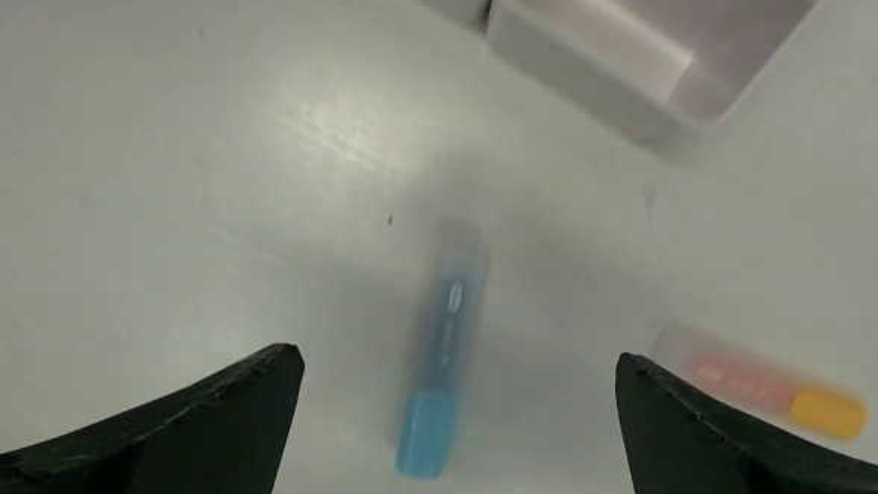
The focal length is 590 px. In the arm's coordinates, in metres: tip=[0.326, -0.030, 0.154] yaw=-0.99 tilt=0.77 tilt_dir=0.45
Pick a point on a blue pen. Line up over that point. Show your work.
Blue pen: at (456, 288)
Spot straight below the gripper: (431, 298)
Offset right in the picture ≈ 0.011 m
Offset up in the picture ≈ 0.005 m
Picture right, in the arm's axes = (cos(yaw), sin(yaw)) = (cos(-0.99), sin(-0.99)) = (0.549, -0.836)
Picture up, in the arm's axes = (-sin(yaw), cos(yaw)) = (0.836, 0.549)
Move = offset right * picture right + offset up * picture up = 0.011 * (0.549, -0.836) + 0.005 * (0.836, 0.549) = (0.010, -0.006) m
New position = tip + move = (0.326, -0.030) + (0.010, -0.006) = (0.336, -0.036) m
Length of the move = sqrt(0.010^2 + (-0.006)^2) = 0.012 m
Lined up to begin with (within 0.02 m)? 0.012 < 0.02, so yes
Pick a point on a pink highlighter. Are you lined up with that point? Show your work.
Pink highlighter: at (718, 367)
Spot straight below the gripper: (431, 298)
Offset right in the picture ≈ 0.144 m
Offset up in the picture ≈ -0.036 m
Picture right, in the arm's axes = (cos(yaw), sin(yaw)) = (cos(-0.99), sin(-0.99)) = (0.549, -0.836)
Picture up, in the arm's axes = (-sin(yaw), cos(yaw)) = (0.836, 0.549)
Move = offset right * picture right + offset up * picture up = 0.144 * (0.549, -0.836) + (-0.036) * (0.836, 0.549) = (0.049, -0.140) m
New position = tip + move = (0.326, -0.030) + (0.049, -0.140) = (0.375, -0.170) m
Length of the move = sqrt(0.049^2 + (-0.140)^2) = 0.148 m
Lined up (within 0.02 m)? 0.148 >= 0.02, so no
